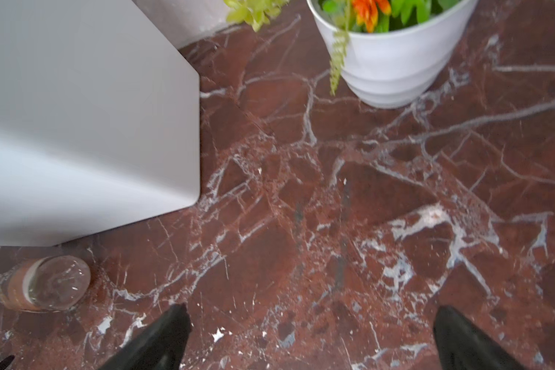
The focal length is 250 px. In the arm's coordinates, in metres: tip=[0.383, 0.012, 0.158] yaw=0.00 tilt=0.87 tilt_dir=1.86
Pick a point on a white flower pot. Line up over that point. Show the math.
White flower pot: at (388, 57)
Spot straight below the gripper: (358, 291)
Gap right in the picture ≈ 0.047 m
Gap up in the picture ≈ 0.148 m
Picture right, in the arm's axes = (cos(yaw), sin(yaw)) = (cos(0.00), sin(0.00)) = (1.000, 0.000)
Picture up, in the arm's axes = (-sin(yaw), cos(yaw)) = (0.000, 1.000)
Move = gap right × picture right + gap up × picture up = 0.047 × (1.000, 0.000) + 0.148 × (0.000, 1.000) = (0.047, 0.148) m
New position = tip + move = (0.383, 0.012) + (0.047, 0.148) = (0.430, 0.160) m
Distance to move = √(0.047² + 0.148²) = 0.155 m
Lined up already (within 0.02 m)? 0.155 ≥ 0.02, so no
